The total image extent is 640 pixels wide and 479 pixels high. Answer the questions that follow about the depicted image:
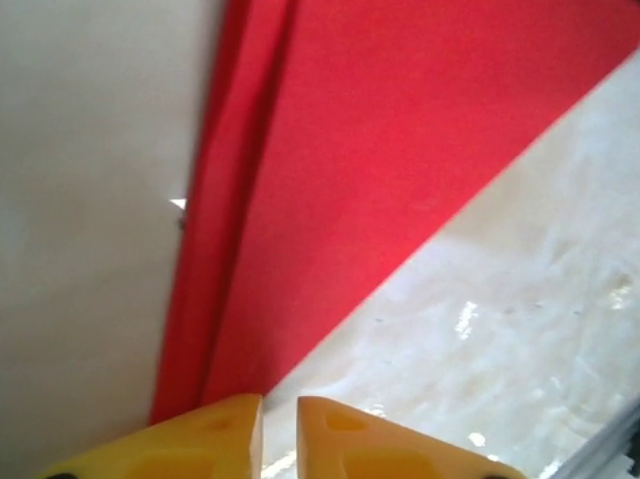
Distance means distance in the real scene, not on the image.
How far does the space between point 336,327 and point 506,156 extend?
0.166 feet

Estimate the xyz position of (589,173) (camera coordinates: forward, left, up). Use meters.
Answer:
(0.143, -0.070, 0.017)

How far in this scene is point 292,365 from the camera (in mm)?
96

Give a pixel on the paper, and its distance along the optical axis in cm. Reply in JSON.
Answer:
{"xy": [421, 99], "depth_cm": 8.9}

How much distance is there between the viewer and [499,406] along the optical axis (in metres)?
0.173

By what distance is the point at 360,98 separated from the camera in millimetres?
80

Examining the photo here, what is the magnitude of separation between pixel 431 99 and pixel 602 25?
53 mm

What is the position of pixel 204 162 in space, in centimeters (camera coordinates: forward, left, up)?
(6.7, 1.5, 1.0)

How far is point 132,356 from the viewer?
7.3 cm

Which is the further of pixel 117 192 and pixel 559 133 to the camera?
pixel 559 133

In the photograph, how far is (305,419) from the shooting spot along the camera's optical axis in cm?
8.1

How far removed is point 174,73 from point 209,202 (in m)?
0.017

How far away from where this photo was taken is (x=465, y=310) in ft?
0.430

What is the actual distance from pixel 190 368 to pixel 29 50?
1.96 inches

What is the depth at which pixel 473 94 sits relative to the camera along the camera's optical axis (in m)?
0.097

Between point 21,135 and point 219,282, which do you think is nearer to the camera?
point 21,135

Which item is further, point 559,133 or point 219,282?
point 559,133

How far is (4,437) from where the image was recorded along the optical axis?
65mm
